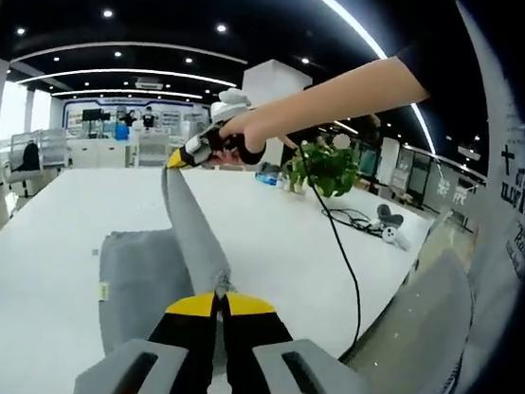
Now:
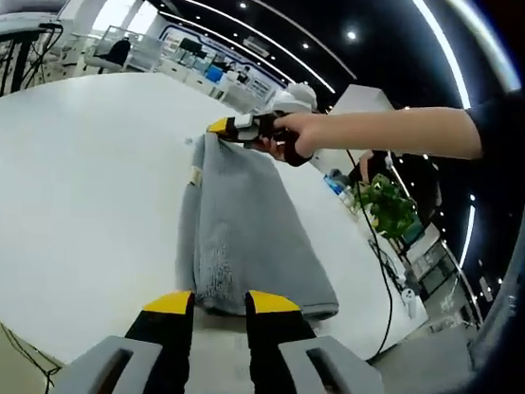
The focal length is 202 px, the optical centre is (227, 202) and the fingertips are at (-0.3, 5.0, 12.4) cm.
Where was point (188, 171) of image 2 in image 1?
[97, 290]
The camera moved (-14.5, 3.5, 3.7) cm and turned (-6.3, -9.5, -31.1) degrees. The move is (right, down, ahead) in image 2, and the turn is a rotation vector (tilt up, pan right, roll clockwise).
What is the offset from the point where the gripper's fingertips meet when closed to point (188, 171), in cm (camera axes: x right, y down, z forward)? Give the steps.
Same point in image 1: (97, 290)
Lens distortion: too large to triangulate
Depth ≈ 26.5 cm
Right of the camera ≈ -5.3 cm
Down from the camera ≈ -4.0 cm
Offset = (right, down, depth) − fingertips = (-5.3, -4.0, 26.5) − (-0.3, 5.0, 12.4) = (-5.0, -9.0, 14.1) cm
Between the fingers? no
